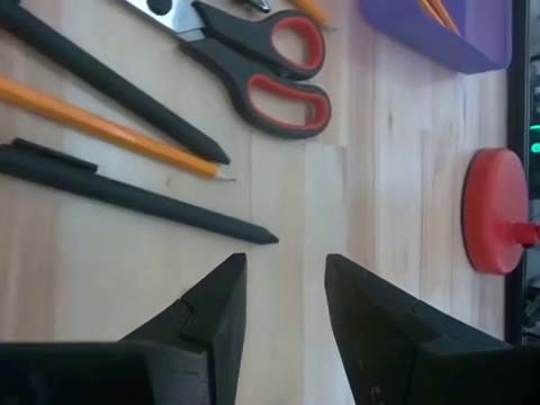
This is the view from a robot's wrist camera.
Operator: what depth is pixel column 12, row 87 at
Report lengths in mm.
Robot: 123 mm.
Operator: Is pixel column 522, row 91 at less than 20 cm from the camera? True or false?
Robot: False.
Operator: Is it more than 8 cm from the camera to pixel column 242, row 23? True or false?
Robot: True.
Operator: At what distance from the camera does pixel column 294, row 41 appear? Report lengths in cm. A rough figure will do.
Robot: 22 cm.
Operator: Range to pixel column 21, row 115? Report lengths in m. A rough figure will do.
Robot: 0.13 m.
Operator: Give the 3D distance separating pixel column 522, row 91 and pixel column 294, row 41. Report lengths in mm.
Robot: 425 mm.
